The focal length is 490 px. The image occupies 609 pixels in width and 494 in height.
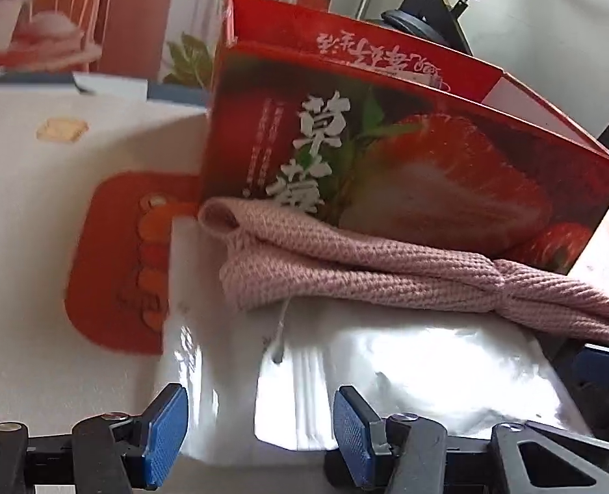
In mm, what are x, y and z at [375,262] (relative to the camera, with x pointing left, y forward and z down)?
(-35, 236, 7)

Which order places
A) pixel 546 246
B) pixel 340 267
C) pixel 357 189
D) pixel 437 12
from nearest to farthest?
pixel 340 267, pixel 357 189, pixel 546 246, pixel 437 12

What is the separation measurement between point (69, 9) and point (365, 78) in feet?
2.016

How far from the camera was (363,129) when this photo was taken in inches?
10.69

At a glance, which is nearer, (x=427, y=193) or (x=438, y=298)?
(x=438, y=298)

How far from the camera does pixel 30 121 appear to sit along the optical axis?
1.243 feet

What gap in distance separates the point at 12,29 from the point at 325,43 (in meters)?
0.490

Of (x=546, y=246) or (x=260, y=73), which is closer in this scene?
(x=260, y=73)

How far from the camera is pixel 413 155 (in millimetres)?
285

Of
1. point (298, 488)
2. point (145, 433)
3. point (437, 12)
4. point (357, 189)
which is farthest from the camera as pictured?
point (437, 12)

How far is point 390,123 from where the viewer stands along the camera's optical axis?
0.271 meters

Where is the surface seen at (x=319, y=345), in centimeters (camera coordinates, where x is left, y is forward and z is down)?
(-0.7, 21.2, 4.3)

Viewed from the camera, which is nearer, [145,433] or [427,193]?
[145,433]

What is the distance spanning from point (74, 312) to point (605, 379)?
0.891 ft

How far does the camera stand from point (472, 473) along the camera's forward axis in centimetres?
9.3

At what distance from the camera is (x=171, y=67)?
825 millimetres

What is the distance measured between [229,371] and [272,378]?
0.078 ft

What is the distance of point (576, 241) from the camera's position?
344 millimetres

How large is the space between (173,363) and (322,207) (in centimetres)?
14.1

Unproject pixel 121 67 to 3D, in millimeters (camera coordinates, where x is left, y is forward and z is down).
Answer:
(310, 761, -318)

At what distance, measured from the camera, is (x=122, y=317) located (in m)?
0.238

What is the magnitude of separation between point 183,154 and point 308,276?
0.220 m

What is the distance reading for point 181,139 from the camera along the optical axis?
416mm
